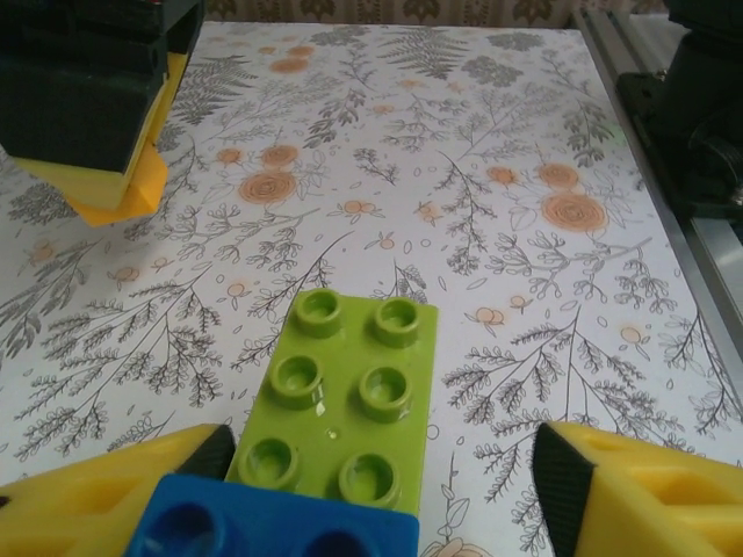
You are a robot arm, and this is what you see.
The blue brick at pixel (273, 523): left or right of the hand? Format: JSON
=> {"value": "left"}
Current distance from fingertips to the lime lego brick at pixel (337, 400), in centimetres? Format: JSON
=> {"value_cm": 1.8}
